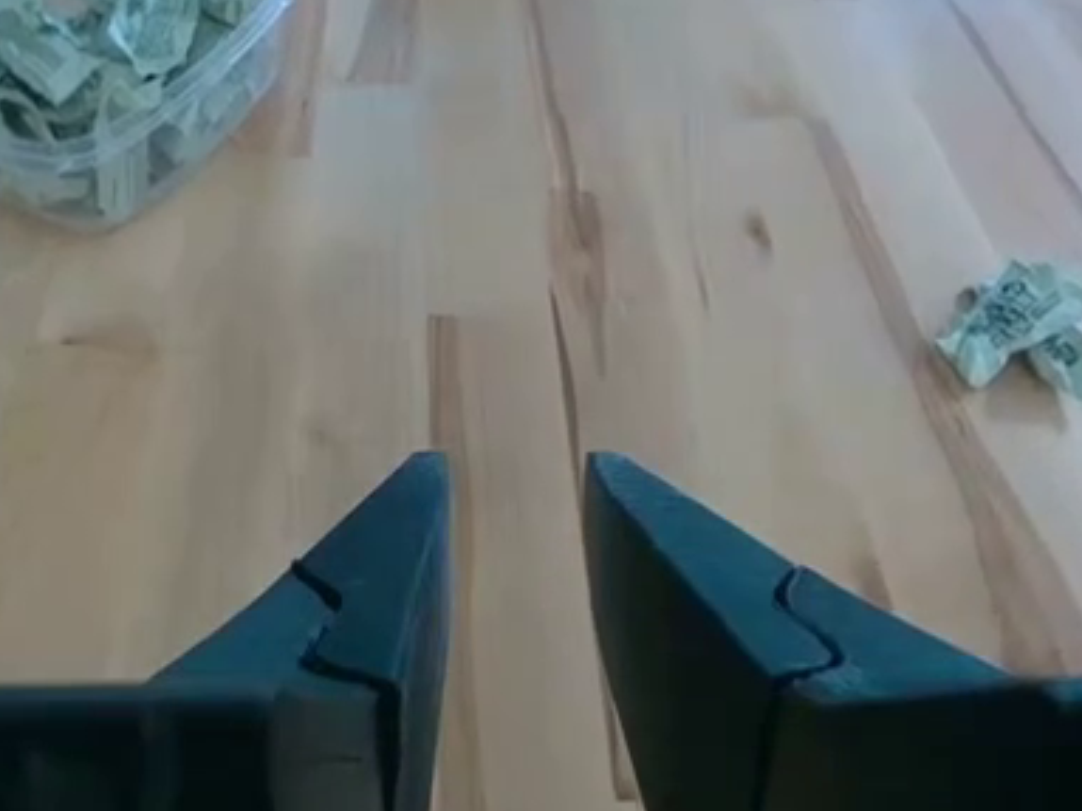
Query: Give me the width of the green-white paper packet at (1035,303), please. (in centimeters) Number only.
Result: 2.5
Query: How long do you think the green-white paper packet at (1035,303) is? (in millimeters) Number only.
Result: 54
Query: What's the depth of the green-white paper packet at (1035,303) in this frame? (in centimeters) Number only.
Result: 31.2
